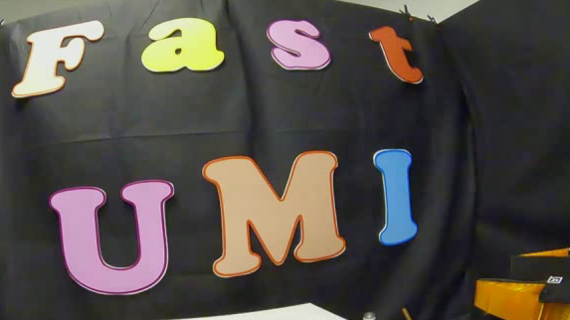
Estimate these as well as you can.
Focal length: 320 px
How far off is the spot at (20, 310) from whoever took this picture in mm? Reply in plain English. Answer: Approximately 480 millimetres.
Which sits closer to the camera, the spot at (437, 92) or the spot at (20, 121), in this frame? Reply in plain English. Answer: Looks like the spot at (20, 121).
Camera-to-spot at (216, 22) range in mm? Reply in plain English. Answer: It's about 902 millimetres away.
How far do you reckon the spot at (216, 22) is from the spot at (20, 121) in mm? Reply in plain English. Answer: Close to 668 millimetres.
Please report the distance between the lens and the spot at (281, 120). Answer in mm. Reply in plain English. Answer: 839 millimetres, roughly.
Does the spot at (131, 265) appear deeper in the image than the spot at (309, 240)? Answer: no
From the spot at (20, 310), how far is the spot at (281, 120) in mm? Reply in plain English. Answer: About 878 millimetres, straight-line.
